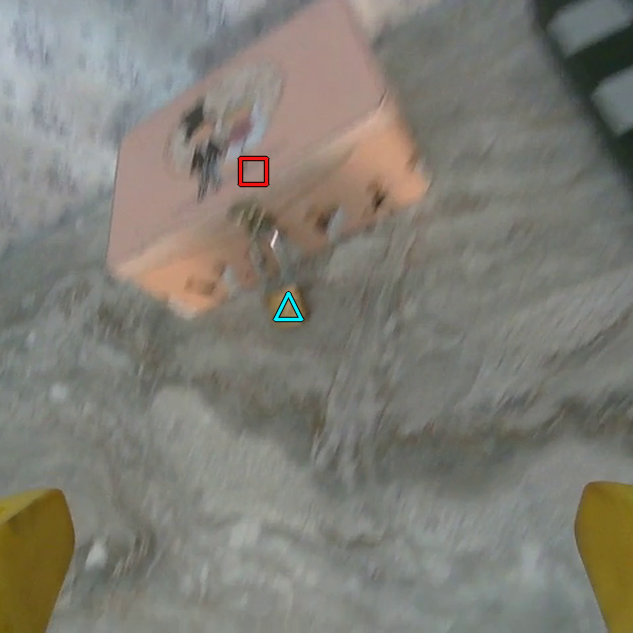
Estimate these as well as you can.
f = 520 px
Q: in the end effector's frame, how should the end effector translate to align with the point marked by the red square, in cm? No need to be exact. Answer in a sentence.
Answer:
Move 4 centimetres left and 1 centimetre up to align with the point marked by the red square.
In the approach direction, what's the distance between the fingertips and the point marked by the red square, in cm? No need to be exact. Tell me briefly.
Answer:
About 27 centimetres.
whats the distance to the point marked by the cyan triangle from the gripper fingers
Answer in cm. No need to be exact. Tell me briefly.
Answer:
Something like 29 centimetres.
